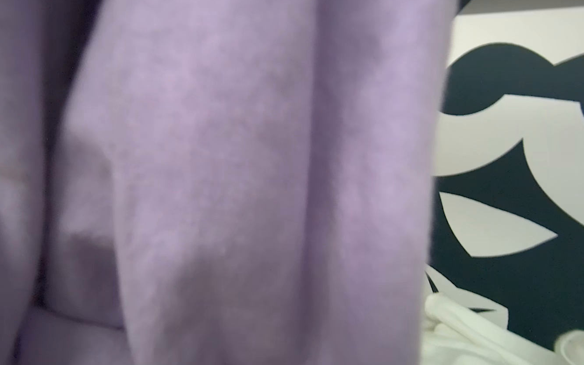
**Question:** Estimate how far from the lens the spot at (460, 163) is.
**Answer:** 40.7 centimetres

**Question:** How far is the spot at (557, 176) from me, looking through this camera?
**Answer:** 34.0 centimetres

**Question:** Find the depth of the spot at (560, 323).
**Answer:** 34.3 centimetres

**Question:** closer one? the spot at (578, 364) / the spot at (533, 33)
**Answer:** the spot at (578, 364)

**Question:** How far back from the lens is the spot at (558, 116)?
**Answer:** 33.7 centimetres

